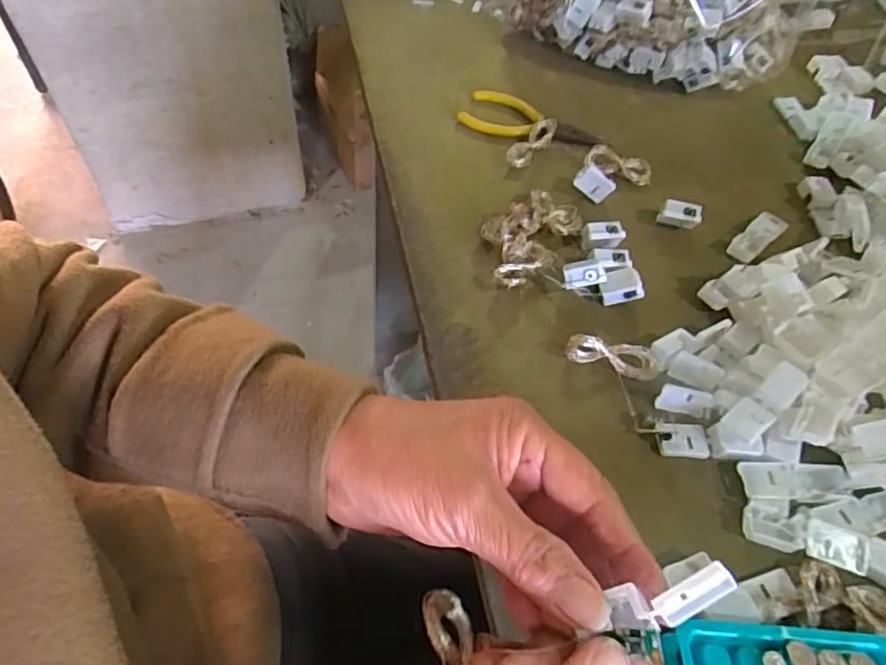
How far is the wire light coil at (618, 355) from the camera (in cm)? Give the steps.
Edge pixels: (566, 348), (660, 369)
True size parallel to the image plane ~ 6.0 cm
Size in pixels = sqrt((660 - 566)**2 + (369 - 348)**2) = 96 px
Focal length ~ 600 px
Depth = focal length * true size / size in pixels = 600 * 6.0 / 96 = 37.5 cm
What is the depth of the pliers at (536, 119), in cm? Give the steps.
Edge pixels: (461, 111), (590, 148)
True size parallel to the image plane ~ 11.5 cm
Size in pixels = sqrt((590 - 461)**2 + (148 - 111)**2) = 134 px
Depth = focal length * true size / size in pixels = 600 * 11.5 / 134 = 51.5 cm
